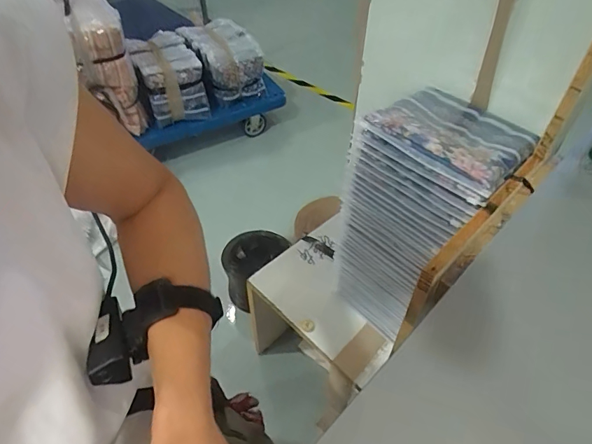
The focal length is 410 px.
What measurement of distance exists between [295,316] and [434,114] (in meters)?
0.447

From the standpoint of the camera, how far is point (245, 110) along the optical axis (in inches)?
63.02

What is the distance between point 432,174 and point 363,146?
0.110m

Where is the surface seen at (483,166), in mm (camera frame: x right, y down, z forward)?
(226, -67, 498)

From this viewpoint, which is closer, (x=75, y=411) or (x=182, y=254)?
(x=75, y=411)

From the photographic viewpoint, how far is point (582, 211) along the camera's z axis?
497 millimetres

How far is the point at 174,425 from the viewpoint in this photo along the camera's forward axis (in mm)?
269

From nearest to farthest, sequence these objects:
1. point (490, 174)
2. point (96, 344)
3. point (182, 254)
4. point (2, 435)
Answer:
point (2, 435)
point (96, 344)
point (182, 254)
point (490, 174)

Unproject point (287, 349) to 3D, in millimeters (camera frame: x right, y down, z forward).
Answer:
(-22, 344, 1111)

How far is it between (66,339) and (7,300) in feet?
0.206

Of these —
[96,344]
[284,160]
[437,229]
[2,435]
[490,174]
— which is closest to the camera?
[2,435]

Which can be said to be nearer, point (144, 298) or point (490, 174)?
point (144, 298)

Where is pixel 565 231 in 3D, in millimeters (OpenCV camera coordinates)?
(315, 11, 482)

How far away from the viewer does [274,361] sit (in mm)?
1068

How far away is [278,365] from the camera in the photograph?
105.8 cm

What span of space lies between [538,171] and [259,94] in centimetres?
119.7

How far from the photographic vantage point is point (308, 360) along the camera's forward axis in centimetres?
107.5

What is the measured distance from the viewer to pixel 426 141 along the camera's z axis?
0.522 metres

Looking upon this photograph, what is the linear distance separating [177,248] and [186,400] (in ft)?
0.454

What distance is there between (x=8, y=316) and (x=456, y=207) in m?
0.461

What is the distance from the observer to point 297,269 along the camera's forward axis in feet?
2.923

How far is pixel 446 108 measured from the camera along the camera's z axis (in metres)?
0.601

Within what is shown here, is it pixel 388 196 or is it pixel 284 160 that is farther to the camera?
pixel 284 160
